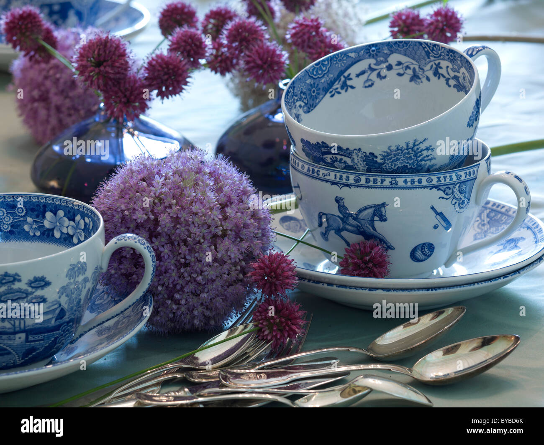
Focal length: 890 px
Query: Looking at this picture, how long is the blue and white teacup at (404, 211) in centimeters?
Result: close to 12.0cm
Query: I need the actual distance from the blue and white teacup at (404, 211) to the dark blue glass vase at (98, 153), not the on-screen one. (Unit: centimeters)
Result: Around 21.4cm, point to point.
